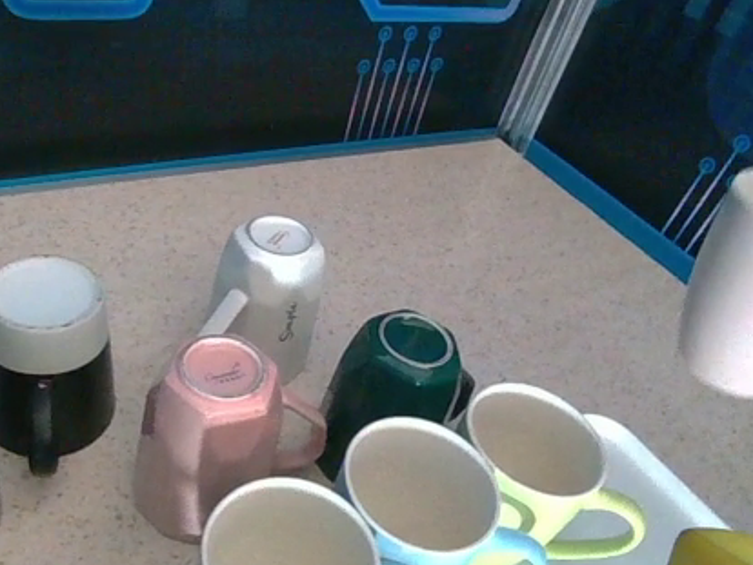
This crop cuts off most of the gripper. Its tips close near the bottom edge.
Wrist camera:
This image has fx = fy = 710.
From the hand's current position, the blue mug at (x=417, y=482) is to the right.
From the hand's current position, the pale mug at (x=542, y=449) is to the right.
From the hand's current position, the pink mug at (x=211, y=433) is to the left.
From the hand's current position, the dark mug at (x=44, y=367) is to the left.
The dark mug at (x=44, y=367) lies ahead of the gripper tips, along the gripper axis, by 27.2 cm.
